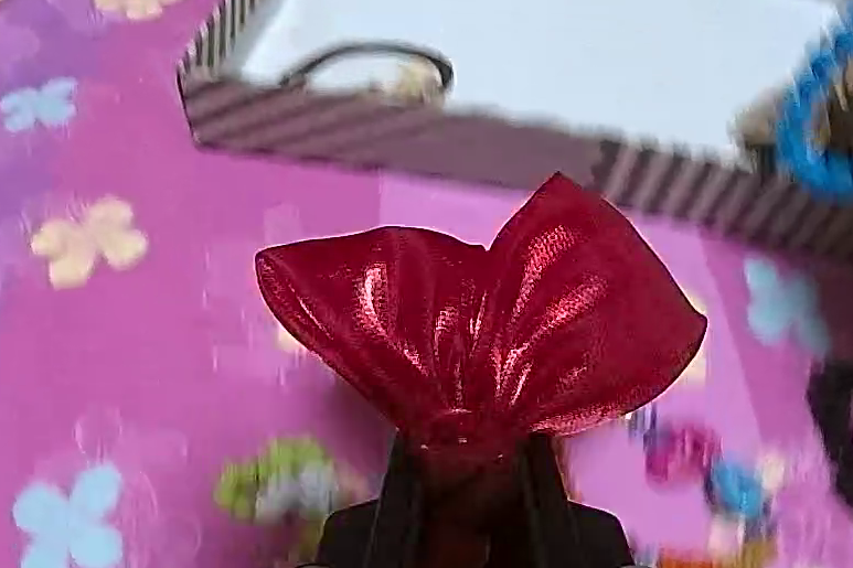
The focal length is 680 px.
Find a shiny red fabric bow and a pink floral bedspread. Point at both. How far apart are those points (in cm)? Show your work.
Shiny red fabric bow: pixel (558, 327), depth ≈ 12.3 cm
Pink floral bedspread: pixel (0, 397), depth ≈ 17.4 cm
Difference in the image plane ≈ 16.4 cm
Depth difference = 17.4 - 12.3 = 5.1 cm
Distance = √(difference in the image plane² + depth difference²) = √(16.4² + 5.1²) = 17.2 cm
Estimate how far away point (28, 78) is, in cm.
25.4
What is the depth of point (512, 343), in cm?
11.9
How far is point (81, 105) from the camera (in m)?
0.247
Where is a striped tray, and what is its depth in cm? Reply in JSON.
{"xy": [600, 33], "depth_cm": 30.5}
